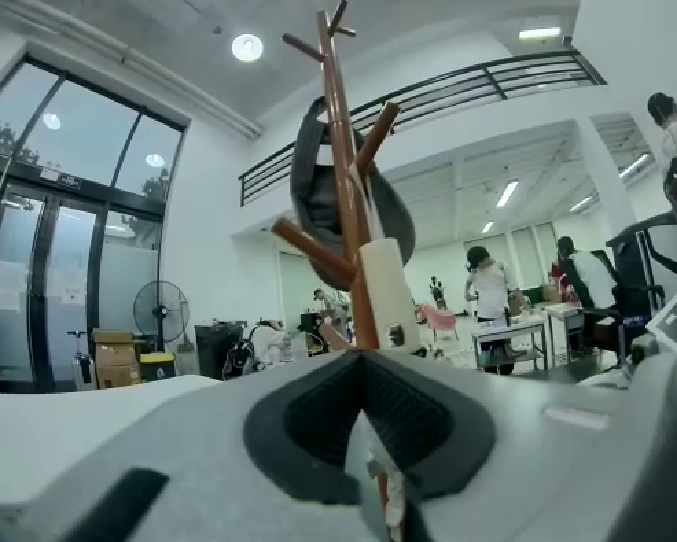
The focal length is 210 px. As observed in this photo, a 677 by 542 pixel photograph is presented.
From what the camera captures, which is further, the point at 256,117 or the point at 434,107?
the point at 256,117

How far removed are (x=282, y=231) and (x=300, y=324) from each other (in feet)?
14.273

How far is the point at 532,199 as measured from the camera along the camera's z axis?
11.199 feet

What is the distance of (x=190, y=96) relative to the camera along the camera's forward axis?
2499 mm

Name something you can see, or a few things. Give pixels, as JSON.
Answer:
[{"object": "cream handle", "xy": [382, 292]}]

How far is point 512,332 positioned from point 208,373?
3.451 m

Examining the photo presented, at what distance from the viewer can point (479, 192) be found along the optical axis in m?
3.031

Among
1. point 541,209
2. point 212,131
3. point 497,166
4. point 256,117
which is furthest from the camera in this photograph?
point 541,209

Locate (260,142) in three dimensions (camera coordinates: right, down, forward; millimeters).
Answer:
(-1619, -2570, 3604)

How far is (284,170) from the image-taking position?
3078mm

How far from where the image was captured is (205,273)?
9.717ft

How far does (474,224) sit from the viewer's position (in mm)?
4516

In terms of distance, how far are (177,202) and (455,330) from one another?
5.608 meters

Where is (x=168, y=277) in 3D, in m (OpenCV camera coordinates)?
(-2.415, 0.140, 2.522)

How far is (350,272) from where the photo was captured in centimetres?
19.1

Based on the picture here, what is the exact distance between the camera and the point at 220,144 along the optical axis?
128.50 inches

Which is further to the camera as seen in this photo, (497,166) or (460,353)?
(460,353)

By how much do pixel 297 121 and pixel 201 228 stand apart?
2.472 m
